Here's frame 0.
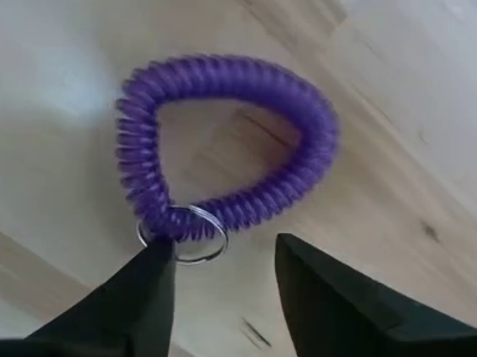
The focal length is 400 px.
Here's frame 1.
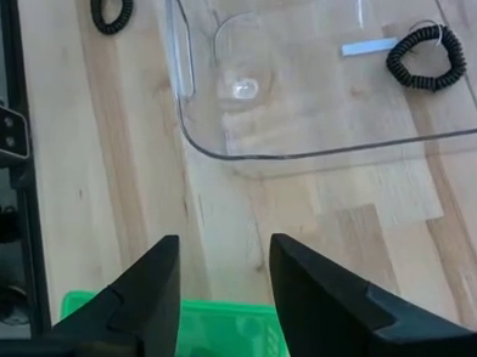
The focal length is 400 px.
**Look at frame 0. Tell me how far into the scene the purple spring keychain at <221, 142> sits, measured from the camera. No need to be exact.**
about 10 centimeters

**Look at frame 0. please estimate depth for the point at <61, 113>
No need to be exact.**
about 9 centimeters

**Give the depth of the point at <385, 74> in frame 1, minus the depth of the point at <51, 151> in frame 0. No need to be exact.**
23 centimeters

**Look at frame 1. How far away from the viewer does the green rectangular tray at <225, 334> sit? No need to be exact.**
about 29 centimeters

